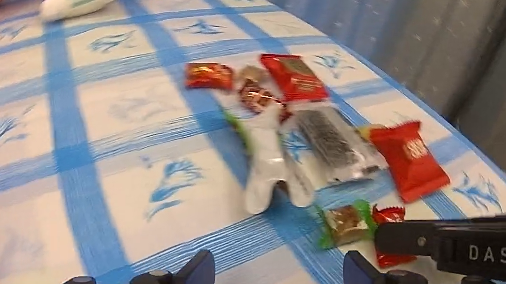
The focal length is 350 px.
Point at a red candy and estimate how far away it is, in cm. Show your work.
Location: (417, 172)
Endpoints: (392, 127), (428, 194)
Size in pixels = √((428 - 392)² + (194 - 127)²) = 76 px
Actual size ≈ 6.1 cm
Depth = focal length × actual size / size in pixels = 350 × 6.1 / 76 = 28.1 cm
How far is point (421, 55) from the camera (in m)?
1.103
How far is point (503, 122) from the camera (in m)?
0.988
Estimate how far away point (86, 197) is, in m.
0.202
